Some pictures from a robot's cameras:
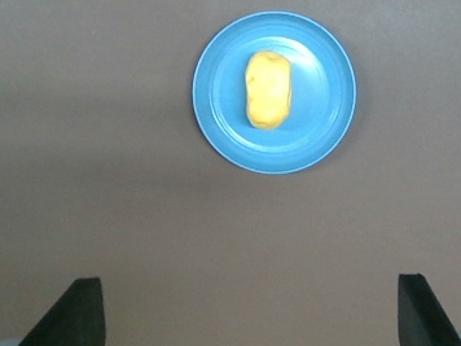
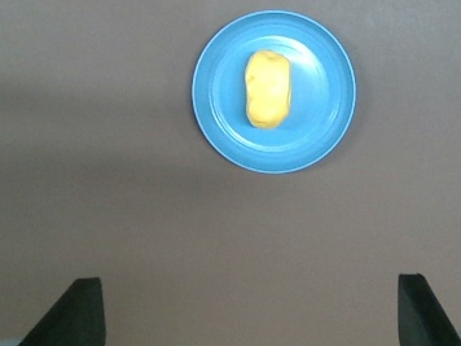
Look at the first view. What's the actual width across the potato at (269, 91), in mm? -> Approx. 52 millimeters
